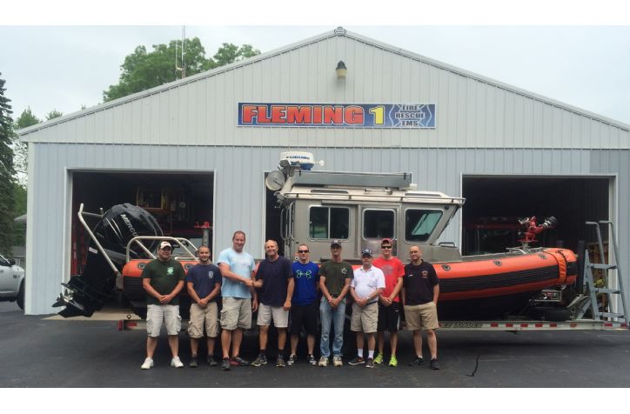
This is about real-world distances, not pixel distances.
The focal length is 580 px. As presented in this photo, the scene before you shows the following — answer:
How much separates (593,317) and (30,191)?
40.2 feet

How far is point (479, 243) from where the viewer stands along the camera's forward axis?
19281 mm

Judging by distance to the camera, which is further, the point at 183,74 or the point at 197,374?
the point at 183,74

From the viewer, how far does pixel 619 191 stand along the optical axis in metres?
13.7

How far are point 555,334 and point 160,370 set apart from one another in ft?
25.1

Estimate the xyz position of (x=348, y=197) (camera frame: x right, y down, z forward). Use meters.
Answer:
(0.51, -0.14, 8.83)

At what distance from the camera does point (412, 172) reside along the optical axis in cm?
1373

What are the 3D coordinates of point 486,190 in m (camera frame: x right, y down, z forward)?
(5.73, -0.57, 19.34)

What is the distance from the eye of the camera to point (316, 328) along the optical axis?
797 cm

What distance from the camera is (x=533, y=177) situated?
1436cm

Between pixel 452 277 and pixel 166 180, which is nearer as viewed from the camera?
pixel 452 277

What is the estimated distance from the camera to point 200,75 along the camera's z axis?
1378 centimetres

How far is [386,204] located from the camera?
29.1 feet

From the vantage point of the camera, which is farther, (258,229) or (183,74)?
(183,74)

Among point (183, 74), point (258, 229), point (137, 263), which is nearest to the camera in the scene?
point (137, 263)

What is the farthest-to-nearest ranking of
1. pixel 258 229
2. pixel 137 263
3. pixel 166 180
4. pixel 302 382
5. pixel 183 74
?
pixel 183 74 → pixel 166 180 → pixel 258 229 → pixel 137 263 → pixel 302 382

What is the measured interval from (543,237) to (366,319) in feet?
46.9

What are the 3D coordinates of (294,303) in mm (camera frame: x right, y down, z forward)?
(-279, 1311, 7914)

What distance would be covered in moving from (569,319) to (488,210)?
48.5ft

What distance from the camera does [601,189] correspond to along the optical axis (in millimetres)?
15625

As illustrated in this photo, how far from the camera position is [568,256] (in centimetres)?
906

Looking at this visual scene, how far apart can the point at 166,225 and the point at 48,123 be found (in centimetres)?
544

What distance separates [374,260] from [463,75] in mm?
7320
